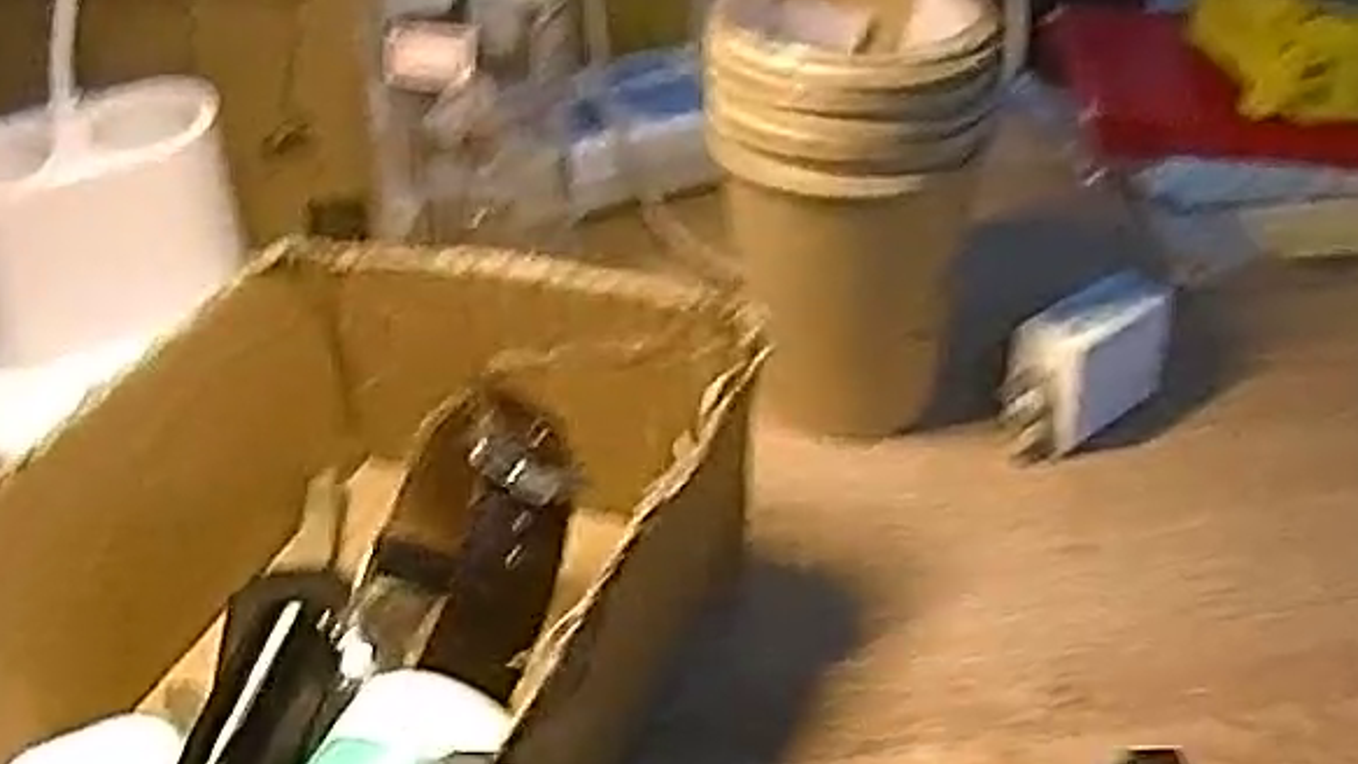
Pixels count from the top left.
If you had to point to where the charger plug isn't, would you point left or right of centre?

left

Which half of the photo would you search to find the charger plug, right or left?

right

